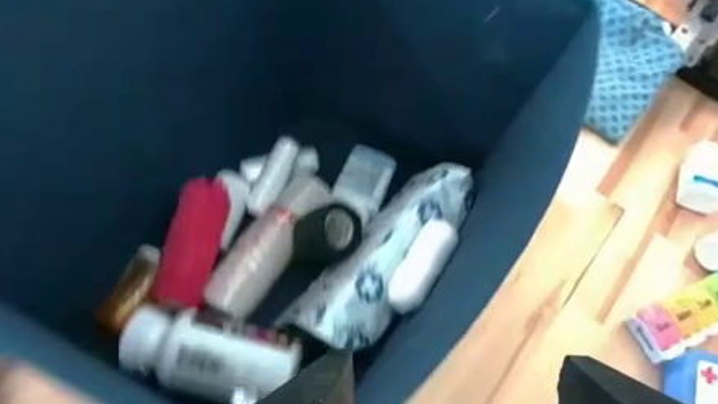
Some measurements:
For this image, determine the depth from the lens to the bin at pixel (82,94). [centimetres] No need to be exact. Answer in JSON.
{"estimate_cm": 32}
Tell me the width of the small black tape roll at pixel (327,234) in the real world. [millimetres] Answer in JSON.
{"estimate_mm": 59}
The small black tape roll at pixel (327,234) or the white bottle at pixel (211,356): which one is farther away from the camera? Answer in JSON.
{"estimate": "small black tape roll"}
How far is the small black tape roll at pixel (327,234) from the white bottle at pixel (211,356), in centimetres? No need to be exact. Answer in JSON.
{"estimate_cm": 14}
